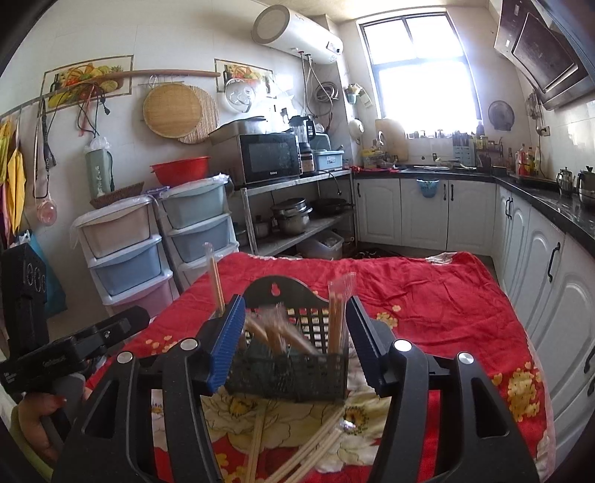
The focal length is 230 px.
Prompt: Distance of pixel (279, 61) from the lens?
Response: 5.0 feet

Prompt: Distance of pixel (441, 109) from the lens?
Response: 5.3 feet

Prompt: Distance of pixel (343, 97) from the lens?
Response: 6.1 feet

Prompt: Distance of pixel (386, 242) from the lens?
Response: 6.2 feet

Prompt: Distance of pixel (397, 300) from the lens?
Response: 1.3 feet

